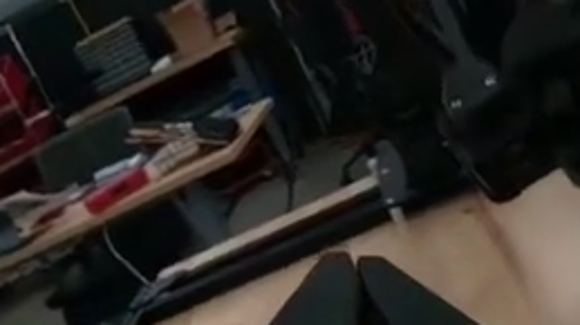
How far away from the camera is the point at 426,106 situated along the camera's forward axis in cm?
74.3

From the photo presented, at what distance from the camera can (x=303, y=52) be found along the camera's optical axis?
5172 millimetres

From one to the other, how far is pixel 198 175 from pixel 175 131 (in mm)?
394

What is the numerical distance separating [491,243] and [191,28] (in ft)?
15.313

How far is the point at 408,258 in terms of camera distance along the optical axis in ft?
2.283

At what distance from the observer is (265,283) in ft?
2.699

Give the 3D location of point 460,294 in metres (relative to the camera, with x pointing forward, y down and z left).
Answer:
(0.582, 0.106, -0.137)

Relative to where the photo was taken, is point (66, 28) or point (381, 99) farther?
point (66, 28)

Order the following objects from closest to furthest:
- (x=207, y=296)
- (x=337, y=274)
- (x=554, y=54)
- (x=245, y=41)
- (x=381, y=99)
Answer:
(x=337, y=274) → (x=554, y=54) → (x=381, y=99) → (x=207, y=296) → (x=245, y=41)

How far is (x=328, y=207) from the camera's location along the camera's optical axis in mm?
930

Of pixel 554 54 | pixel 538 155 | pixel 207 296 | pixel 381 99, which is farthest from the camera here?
pixel 207 296

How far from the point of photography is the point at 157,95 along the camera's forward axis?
519.7cm

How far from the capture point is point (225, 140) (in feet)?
8.256

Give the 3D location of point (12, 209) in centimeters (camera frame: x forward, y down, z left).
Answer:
(268.0, 17.5, 103.1)

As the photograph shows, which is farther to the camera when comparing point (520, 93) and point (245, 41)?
point (245, 41)

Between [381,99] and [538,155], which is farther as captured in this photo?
[381,99]

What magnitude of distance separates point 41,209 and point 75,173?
0.431m

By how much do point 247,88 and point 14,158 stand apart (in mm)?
1730

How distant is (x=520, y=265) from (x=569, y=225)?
0.210 ft

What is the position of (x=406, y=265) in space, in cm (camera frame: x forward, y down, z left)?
(68.2, 9.7, -10.9)

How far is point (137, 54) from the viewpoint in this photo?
17.103 ft

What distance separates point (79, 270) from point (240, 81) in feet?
7.239

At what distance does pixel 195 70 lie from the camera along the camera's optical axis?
5.181m
